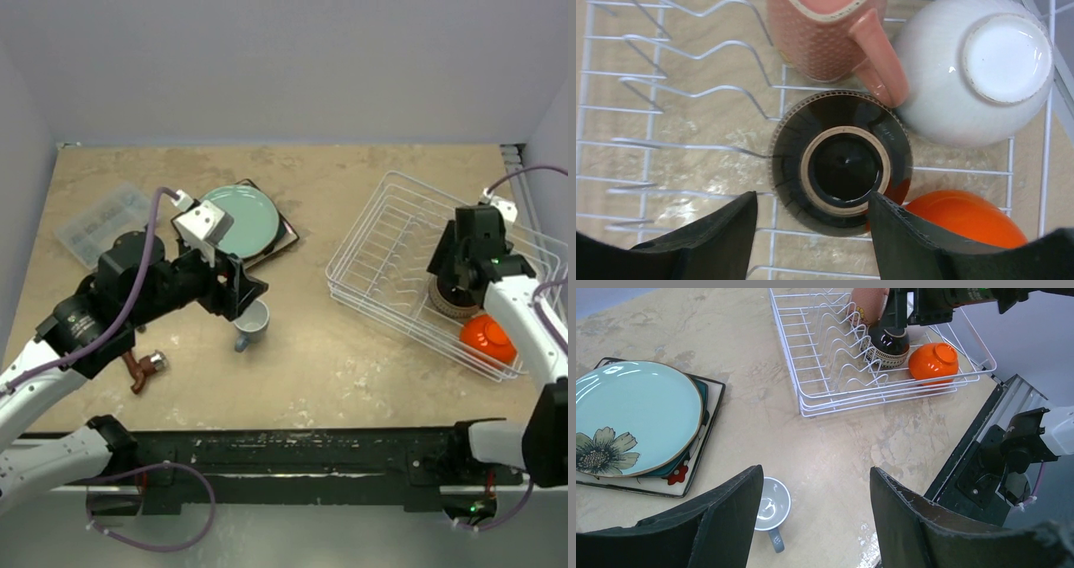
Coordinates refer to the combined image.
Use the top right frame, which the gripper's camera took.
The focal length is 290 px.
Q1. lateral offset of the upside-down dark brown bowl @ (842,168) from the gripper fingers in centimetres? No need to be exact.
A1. Probably 2 centimeters right.

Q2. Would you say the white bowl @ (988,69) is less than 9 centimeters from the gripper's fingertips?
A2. No

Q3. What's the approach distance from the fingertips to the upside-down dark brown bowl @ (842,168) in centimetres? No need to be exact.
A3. The upside-down dark brown bowl @ (842,168) is 3 centimeters ahead.

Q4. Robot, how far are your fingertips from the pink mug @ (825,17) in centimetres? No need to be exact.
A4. approx 9 centimeters

